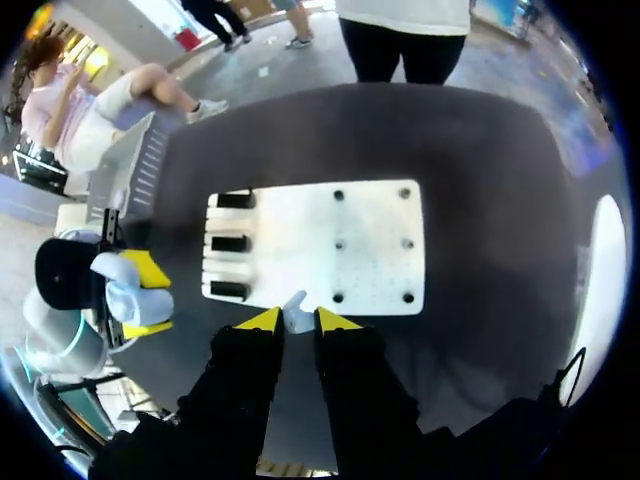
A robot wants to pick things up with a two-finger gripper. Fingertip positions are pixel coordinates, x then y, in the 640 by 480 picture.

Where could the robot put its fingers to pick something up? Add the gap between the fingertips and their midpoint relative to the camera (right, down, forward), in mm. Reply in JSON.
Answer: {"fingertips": [[238, 218], [239, 189]], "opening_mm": 42, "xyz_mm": [-95, -41, 281]}

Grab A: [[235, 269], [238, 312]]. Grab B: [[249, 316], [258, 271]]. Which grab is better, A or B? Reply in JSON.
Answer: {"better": "A", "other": "slips"}

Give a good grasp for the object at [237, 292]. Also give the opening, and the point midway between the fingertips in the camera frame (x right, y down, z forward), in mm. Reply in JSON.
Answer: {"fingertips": [[233, 303], [234, 273]], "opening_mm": 40, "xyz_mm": [-98, 73, 263]}

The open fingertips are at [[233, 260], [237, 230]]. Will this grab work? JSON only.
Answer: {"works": true}

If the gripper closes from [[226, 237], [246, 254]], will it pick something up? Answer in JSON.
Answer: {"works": false, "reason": "too_narrow"}

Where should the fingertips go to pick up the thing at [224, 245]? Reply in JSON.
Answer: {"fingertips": [[234, 260], [236, 231]]}

